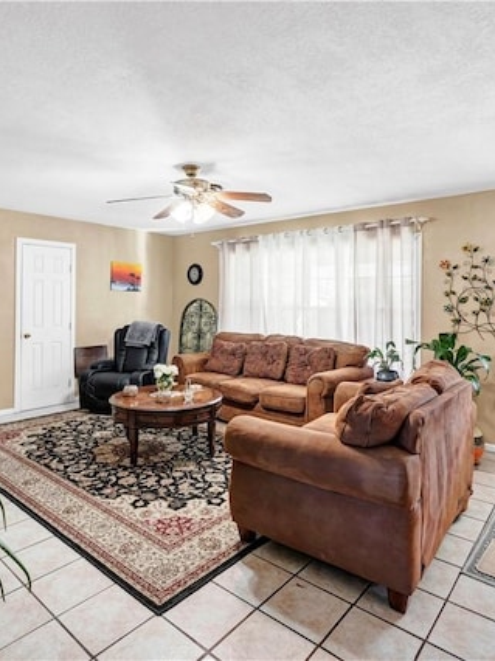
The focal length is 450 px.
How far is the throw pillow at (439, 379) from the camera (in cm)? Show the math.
Edges: (420, 366), (464, 380)
True size ≈ 27.7 cm
Size in the image = sqrt((464 - 420)^2 + (380 - 366)^2) = 46 px
Depth = focal length * true size / size in the image = 450 * 27.7 / 46 = 271.0 cm
